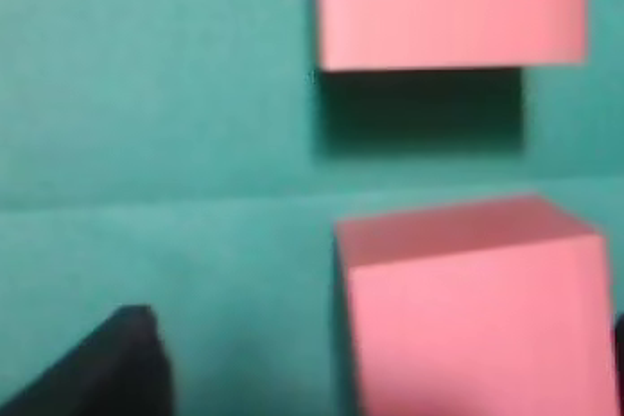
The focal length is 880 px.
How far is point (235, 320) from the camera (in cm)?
12.4
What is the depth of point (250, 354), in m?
0.125
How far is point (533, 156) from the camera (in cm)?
12.8
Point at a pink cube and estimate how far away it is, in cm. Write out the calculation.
Location: (477, 302)
Endpoints: (358, 374), (612, 340)
Span in the image = √((612 - 358)² + (374 - 340)²) = 256 px
Actual span ≈ 2.9 cm
Depth = focal length × actual span / span in the image = 880 × 2.9 / 256 = 10.0 cm
